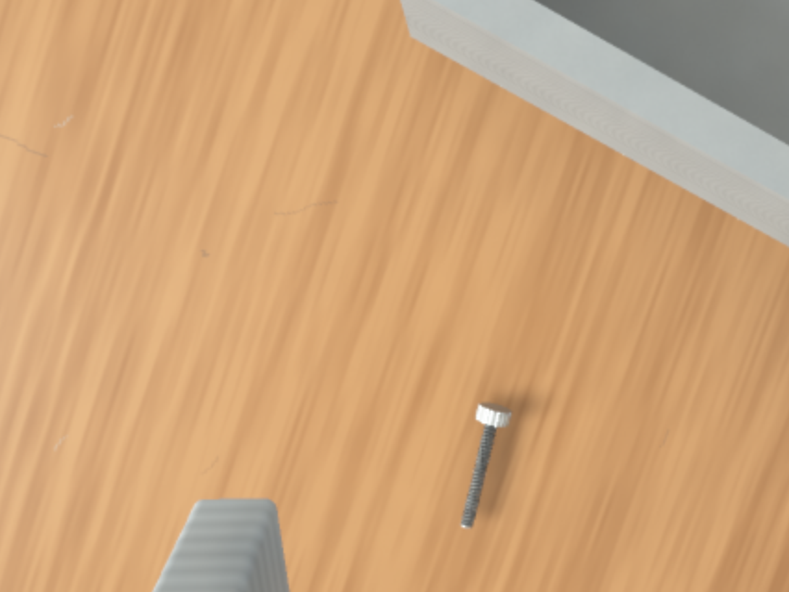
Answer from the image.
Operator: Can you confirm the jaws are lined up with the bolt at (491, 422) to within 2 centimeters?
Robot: no
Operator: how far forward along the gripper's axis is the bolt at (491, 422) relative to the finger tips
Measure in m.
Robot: 0.07 meters
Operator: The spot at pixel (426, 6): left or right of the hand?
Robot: left
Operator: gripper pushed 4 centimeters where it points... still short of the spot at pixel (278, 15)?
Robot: yes
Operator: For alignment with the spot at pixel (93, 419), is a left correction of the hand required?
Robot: yes
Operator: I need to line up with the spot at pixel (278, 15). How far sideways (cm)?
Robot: 6 centimeters to the left
